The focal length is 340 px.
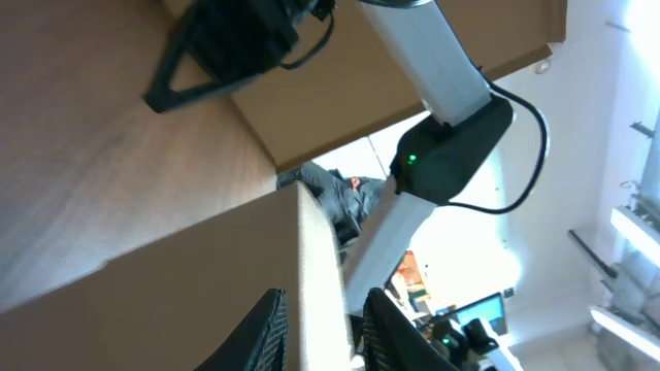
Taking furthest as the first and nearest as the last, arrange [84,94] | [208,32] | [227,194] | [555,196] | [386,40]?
[555,196] → [227,194] → [84,94] → [386,40] → [208,32]

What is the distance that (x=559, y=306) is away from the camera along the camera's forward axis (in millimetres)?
3892

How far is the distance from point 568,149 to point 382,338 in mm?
3752

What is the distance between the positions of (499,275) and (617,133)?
177.3 cm

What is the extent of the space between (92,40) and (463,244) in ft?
11.779

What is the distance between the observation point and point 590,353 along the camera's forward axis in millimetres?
3955

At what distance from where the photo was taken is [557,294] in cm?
385.7

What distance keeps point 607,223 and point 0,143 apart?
442.5 cm

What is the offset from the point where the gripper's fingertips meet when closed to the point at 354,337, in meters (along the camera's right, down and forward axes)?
(0.032, 0.177, 0.368)

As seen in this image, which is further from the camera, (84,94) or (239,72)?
(84,94)

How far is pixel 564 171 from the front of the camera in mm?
3183

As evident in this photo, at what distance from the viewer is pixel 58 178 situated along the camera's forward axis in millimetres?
300

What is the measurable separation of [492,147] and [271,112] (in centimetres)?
63.8

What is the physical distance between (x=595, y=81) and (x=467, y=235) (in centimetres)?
174.4

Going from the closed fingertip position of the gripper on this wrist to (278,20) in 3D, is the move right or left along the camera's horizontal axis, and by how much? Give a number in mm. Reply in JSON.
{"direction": "left", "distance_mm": 37}

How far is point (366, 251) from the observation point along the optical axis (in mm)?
424

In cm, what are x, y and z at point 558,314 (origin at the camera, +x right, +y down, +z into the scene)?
(268.9, 152.8, 392.7)

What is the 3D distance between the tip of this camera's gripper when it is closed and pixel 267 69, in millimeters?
204

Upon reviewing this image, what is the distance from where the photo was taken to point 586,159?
313.2 cm

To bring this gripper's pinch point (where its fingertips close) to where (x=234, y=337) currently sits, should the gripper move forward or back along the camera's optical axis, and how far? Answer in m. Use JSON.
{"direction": "back", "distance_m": 0.030}

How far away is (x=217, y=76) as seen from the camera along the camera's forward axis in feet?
0.798

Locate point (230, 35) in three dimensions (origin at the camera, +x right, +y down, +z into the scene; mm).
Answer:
(-72, -107, 237)

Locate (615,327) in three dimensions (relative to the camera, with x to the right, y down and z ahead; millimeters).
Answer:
(3040, 1515, 3552)

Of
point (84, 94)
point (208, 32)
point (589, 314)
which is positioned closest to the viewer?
point (208, 32)

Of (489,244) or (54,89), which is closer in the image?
(54,89)

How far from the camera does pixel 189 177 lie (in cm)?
49.4

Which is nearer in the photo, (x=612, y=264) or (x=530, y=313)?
(x=612, y=264)
